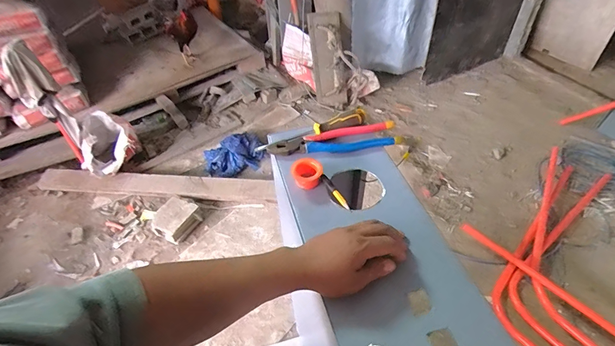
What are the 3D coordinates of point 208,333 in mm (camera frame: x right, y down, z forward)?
(-109, 177, 378)

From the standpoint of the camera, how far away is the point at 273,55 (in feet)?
8.723

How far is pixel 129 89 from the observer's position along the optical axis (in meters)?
2.351

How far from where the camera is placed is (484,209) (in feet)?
6.017

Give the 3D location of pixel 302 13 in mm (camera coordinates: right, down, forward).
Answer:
(-36, -1108, 2378)

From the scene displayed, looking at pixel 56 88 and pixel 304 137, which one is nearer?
pixel 304 137

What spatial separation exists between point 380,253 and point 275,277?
140 millimetres

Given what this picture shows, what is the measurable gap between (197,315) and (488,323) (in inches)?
13.76

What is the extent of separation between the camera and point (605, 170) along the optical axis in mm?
1985

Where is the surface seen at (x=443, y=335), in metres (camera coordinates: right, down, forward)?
(0.167, 0.199, 0.419)

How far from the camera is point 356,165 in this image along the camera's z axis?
2.057 ft

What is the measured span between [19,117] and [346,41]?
2.063 m

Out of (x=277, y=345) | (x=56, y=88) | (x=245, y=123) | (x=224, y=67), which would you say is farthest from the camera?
(x=224, y=67)

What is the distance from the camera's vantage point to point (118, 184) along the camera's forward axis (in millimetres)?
1879

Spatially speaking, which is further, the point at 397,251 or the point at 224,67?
the point at 224,67

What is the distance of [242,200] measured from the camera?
1.857 metres

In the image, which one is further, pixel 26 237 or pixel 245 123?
pixel 245 123

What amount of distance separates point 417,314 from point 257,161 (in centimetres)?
163.6

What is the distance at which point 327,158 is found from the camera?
2.086ft

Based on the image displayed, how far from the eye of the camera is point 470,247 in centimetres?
162.3

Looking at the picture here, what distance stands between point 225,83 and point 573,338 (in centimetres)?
241.9

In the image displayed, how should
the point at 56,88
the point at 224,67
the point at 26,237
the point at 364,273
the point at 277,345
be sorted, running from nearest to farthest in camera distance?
1. the point at 364,273
2. the point at 277,345
3. the point at 56,88
4. the point at 26,237
5. the point at 224,67

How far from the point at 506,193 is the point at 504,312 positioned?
0.711 m
